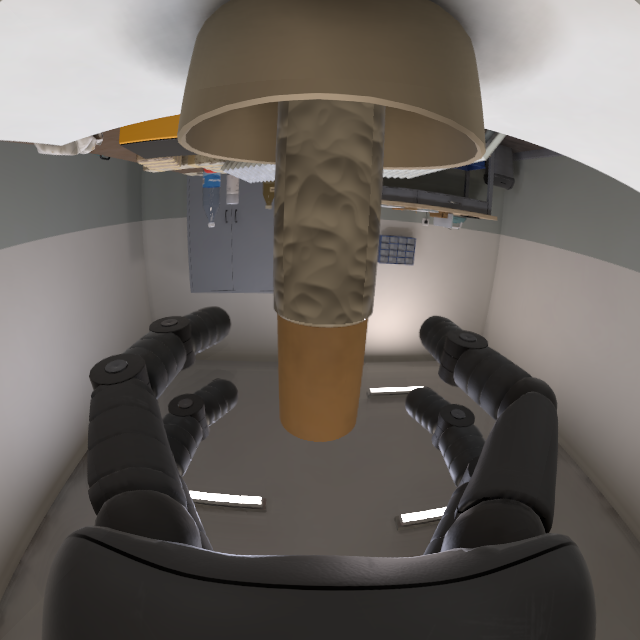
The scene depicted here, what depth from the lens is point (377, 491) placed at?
1941 mm

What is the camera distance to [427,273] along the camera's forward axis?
3.464 meters

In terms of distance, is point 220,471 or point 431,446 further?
point 431,446

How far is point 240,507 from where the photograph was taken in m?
1.714

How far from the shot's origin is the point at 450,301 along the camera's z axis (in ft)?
11.840

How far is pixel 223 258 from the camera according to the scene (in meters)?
2.815

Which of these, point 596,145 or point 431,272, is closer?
point 596,145

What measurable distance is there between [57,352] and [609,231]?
4488 millimetres

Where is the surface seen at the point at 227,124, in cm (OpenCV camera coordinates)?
(-6.2, -13.1, 17.1)

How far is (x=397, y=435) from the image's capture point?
8.295 ft

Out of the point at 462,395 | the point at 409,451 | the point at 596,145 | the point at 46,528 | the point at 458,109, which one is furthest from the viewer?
the point at 462,395

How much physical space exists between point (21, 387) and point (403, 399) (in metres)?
3.346

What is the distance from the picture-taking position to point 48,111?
13.1cm

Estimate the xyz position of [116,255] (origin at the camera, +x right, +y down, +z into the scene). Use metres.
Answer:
(-2.024, -0.641, 2.553)

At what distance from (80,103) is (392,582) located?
294mm

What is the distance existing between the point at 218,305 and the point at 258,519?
2418mm

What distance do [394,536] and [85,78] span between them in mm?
2196

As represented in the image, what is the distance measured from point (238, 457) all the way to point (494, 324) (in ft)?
10.999

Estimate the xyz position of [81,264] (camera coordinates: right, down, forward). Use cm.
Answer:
(-198.5, -46.2, 199.6)

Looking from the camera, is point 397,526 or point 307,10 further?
point 397,526

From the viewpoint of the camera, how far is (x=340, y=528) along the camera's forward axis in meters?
1.644

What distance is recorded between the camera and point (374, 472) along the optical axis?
212.1 cm

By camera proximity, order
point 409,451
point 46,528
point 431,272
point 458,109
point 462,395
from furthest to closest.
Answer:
point 431,272, point 462,395, point 409,451, point 46,528, point 458,109
